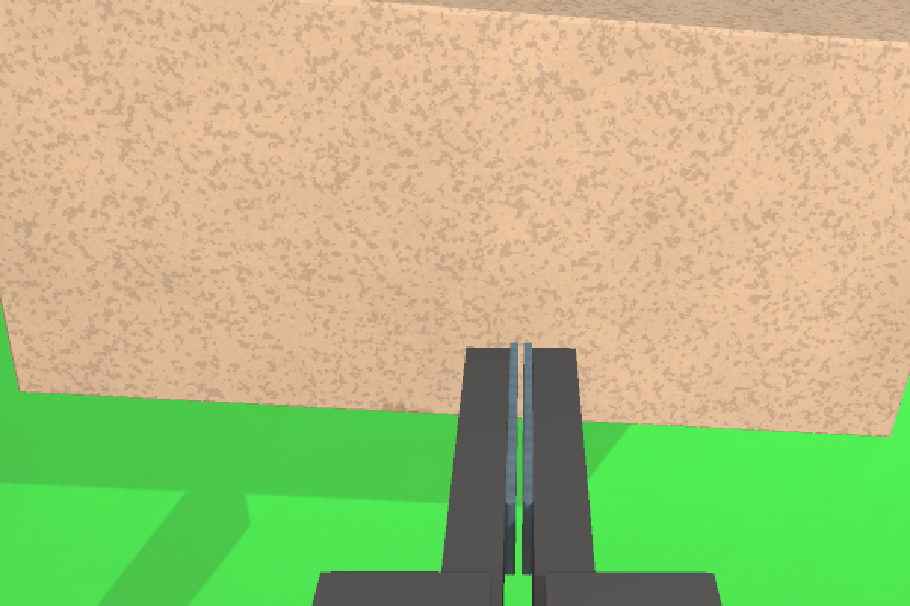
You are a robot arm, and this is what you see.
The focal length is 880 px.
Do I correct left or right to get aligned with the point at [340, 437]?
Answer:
Left
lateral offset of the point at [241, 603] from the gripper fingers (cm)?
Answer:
10.1 centimeters to the left
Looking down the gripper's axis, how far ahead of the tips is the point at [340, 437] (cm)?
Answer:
About 11.5 centimeters
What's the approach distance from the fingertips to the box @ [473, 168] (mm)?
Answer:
About 28 millimeters
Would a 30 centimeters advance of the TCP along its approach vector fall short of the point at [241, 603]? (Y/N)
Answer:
N
